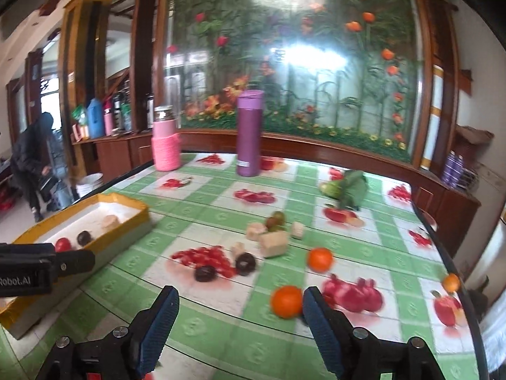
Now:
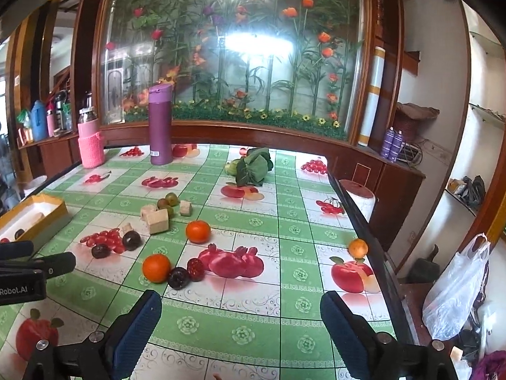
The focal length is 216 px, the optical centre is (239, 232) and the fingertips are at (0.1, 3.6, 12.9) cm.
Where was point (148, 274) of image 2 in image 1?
[280, 309]
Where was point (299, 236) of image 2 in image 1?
[404, 268]
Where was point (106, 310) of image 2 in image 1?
[224, 350]
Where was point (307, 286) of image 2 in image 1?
[419, 321]
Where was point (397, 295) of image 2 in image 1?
[479, 330]
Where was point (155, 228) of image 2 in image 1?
[272, 251]
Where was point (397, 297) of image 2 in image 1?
[479, 331]
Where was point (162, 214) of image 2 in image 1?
[282, 237]
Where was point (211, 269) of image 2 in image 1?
[337, 302]
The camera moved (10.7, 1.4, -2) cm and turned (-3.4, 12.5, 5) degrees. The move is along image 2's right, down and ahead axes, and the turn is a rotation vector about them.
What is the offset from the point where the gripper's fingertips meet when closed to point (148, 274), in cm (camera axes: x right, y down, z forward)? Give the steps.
Same point in image 1: (280, 309)
Lens distortion: too large to triangulate
Depth ~ 22.8 cm
Right of the camera ~ -10.4 cm
Down from the camera ~ 4.8 cm
From the fingertips = (right, down, depth) - fingertips = (-10.4, 4.8, 22.8) - (0.1, 3.6, 12.9) = (-10.5, 1.2, 9.9) cm
Between the fingers? no
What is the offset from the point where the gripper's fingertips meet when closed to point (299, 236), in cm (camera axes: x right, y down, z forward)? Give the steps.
Same point in image 1: (404, 268)
Lens distortion: too large to triangulate
Depth ~ 34.3 cm
Right of the camera ~ 9.9 cm
Down from the camera ~ 0.6 cm
From the fingertips = (right, down, depth) - fingertips = (9.9, 0.6, 34.3) - (0.1, 3.6, 12.9) = (9.8, -3.0, 21.4) cm
Between the fingers? no
